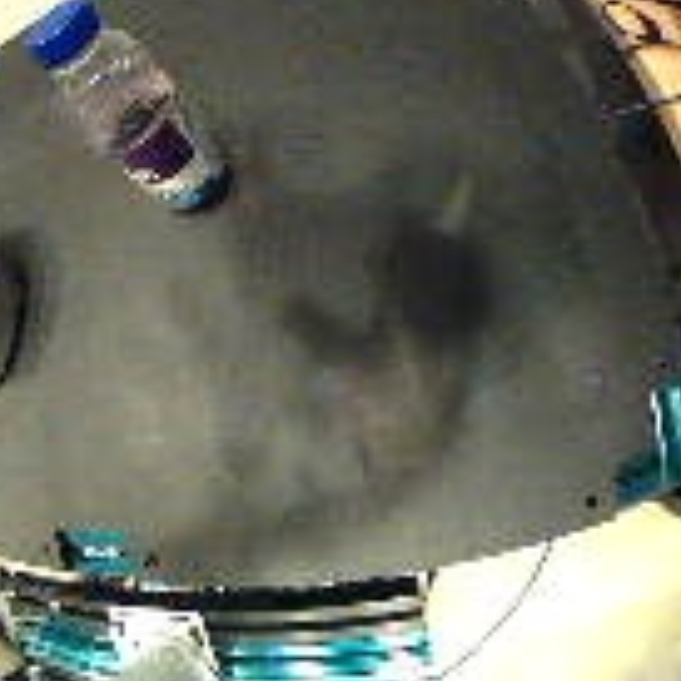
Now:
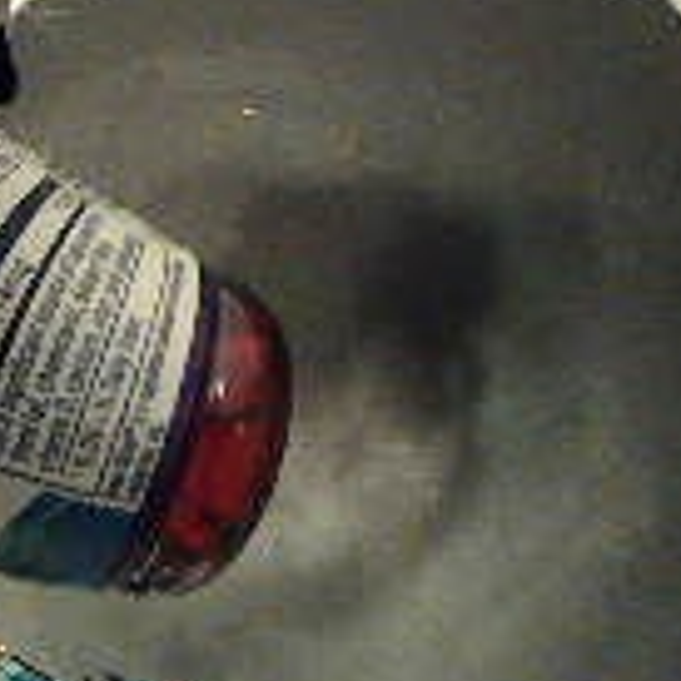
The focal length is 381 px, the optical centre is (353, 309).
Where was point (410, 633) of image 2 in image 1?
[214, 419]
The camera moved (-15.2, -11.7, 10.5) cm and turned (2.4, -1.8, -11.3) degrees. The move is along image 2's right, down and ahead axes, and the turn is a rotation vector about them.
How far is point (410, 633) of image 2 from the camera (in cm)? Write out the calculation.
Same point in image 1: (214, 419)
Lens distortion: too large to triangulate
Estimated depth: about 18.0 cm
